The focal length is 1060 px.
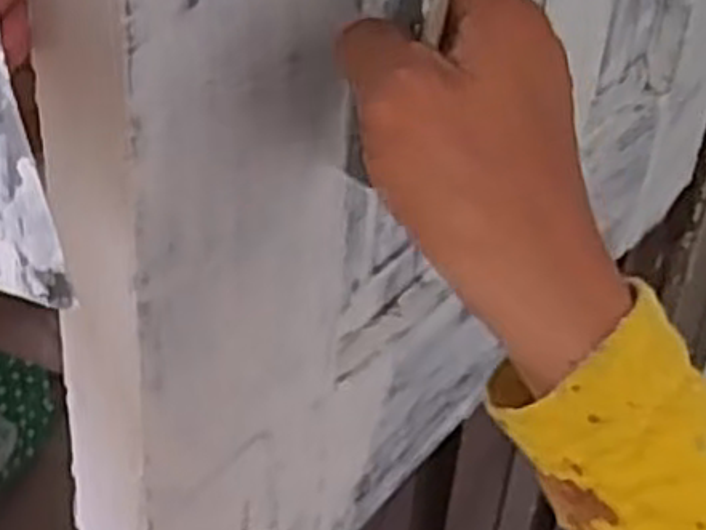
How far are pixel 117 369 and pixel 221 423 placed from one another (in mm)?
83

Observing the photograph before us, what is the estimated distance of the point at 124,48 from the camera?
12.39 inches

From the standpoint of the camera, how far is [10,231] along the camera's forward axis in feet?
0.840

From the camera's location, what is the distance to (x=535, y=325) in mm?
301

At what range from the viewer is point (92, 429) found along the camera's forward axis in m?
0.447

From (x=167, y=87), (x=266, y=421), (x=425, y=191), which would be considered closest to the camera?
(x=425, y=191)

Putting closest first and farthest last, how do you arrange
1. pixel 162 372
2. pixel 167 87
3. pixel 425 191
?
pixel 425 191 → pixel 167 87 → pixel 162 372

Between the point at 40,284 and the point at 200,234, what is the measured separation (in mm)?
136

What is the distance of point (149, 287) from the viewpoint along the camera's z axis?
379 mm

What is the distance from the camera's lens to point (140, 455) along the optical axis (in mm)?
430

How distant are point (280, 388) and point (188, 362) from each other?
9.3cm

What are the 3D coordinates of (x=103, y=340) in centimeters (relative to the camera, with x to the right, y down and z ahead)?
(-9.5, 2.8, 40.4)

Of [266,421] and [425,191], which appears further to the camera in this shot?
[266,421]

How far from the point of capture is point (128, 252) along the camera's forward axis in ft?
1.198

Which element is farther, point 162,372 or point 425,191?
point 162,372

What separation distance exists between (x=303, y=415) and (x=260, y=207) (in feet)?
0.498

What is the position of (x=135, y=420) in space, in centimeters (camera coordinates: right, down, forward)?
(-8.4, 6.0, 41.5)

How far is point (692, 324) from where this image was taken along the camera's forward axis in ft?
3.790

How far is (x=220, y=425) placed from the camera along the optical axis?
18.70 inches

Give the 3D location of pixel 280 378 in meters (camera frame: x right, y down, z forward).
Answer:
(-0.034, 0.053, 0.505)

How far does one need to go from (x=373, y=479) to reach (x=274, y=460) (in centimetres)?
14.6

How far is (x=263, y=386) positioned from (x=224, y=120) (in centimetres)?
16.2

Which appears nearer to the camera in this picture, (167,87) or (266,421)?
(167,87)
